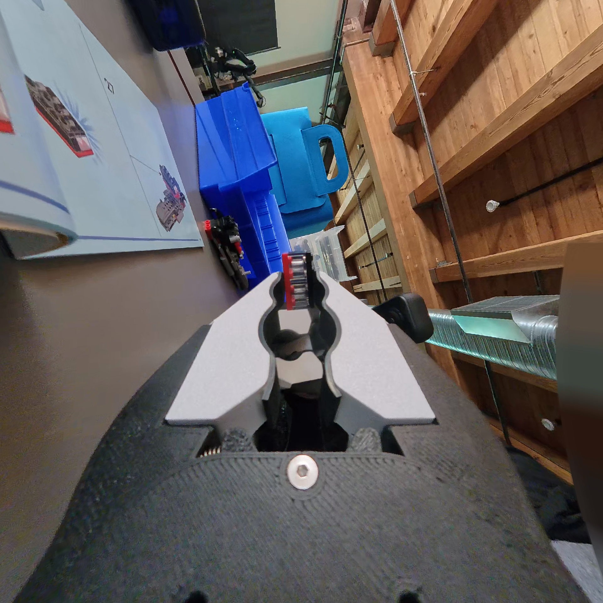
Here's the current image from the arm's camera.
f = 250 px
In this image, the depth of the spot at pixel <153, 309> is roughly 136 mm.
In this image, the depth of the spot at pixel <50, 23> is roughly 113 mm.
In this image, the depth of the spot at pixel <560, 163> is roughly 2199 mm.
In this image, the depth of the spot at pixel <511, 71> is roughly 2396 mm.
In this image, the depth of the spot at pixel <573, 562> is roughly 235 mm.
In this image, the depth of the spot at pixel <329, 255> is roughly 2036 mm.
